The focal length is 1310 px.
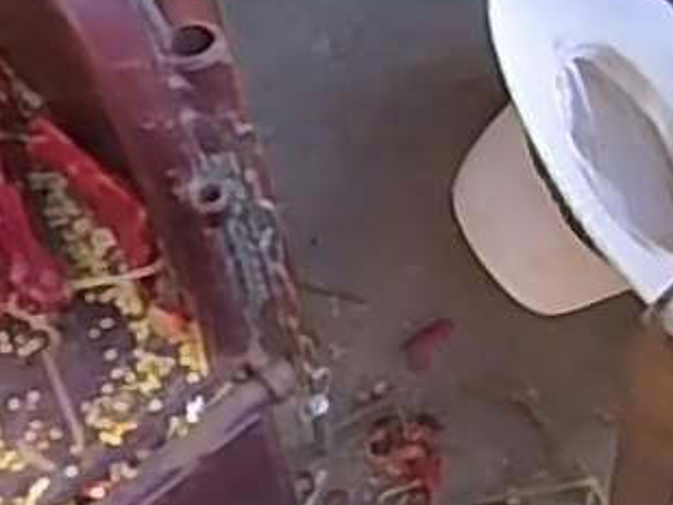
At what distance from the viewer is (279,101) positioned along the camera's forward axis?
102.2cm

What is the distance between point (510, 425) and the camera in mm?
888

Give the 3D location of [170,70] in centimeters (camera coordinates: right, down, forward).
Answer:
(-4.5, -5.2, 38.7)

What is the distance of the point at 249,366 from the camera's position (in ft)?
1.689

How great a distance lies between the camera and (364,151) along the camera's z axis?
3.293 feet

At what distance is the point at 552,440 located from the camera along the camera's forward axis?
874mm

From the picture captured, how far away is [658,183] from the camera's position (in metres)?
0.937

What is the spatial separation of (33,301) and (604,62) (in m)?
0.545

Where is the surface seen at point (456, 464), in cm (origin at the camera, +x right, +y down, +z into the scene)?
(8.1, 14.3, 88.4)

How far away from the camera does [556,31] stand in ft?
2.791

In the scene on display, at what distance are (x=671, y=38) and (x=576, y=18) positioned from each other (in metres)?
0.112

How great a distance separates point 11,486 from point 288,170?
538 mm

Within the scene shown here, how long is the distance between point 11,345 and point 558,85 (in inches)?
16.75

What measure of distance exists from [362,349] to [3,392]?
1.457 feet

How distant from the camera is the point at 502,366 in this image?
3.035 ft

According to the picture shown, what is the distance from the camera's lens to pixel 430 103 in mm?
1026

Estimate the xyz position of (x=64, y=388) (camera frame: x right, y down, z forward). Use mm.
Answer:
(-97, 50, 504)
